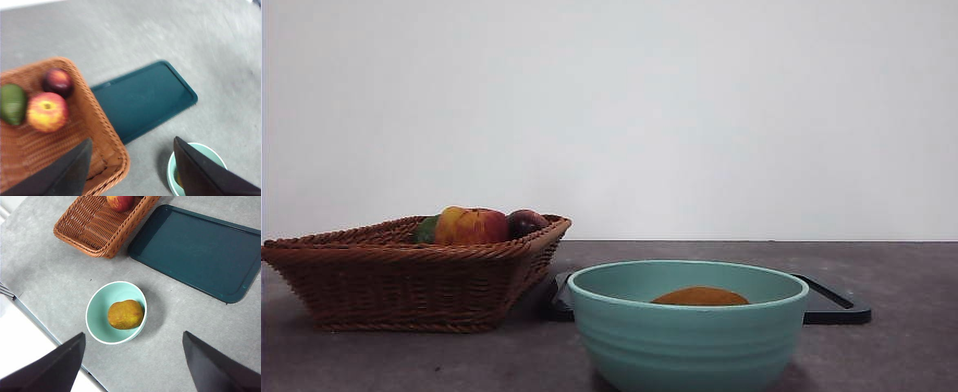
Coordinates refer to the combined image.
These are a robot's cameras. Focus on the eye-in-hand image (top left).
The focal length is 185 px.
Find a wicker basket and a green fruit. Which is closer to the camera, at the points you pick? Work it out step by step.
Wicker basket: at (82, 135), depth ≈ 38.7 cm
Green fruit: at (12, 104), depth ≈ 34.3 cm
Comparison: 34.3 < 38.7
Answer: green fruit
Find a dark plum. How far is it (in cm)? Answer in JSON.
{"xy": [58, 81], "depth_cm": 37.3}
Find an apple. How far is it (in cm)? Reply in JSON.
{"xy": [47, 111], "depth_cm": 33.0}
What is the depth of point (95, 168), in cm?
35.7
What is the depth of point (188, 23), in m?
0.678
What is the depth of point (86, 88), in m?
0.385
